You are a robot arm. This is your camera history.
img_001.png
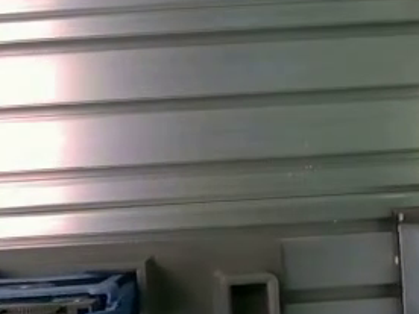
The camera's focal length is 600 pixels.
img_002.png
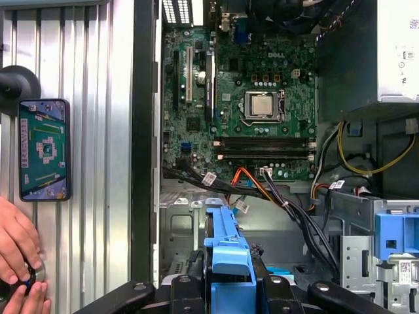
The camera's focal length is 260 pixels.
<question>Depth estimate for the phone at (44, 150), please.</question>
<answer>41.2 cm</answer>
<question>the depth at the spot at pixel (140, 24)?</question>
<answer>25.6 cm</answer>
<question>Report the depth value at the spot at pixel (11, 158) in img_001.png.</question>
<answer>35.5 cm</answer>
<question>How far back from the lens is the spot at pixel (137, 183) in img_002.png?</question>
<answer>25.2 cm</answer>
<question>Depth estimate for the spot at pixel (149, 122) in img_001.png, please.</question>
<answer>36.2 cm</answer>
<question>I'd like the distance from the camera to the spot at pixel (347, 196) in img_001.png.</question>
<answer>36.5 cm</answer>
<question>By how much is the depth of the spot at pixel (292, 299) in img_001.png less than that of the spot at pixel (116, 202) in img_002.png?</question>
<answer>6.9 cm</answer>
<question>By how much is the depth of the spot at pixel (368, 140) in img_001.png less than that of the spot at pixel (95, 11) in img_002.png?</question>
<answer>6.0 cm</answer>
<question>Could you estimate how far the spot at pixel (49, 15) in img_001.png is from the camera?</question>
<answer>36.4 cm</answer>
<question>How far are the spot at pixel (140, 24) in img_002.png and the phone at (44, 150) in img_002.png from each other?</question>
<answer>27.7 cm</answer>
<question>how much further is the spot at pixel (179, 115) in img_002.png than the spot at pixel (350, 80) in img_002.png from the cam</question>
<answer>8.2 cm</answer>
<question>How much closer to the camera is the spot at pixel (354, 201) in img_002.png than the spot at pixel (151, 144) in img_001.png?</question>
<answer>6.5 cm</answer>
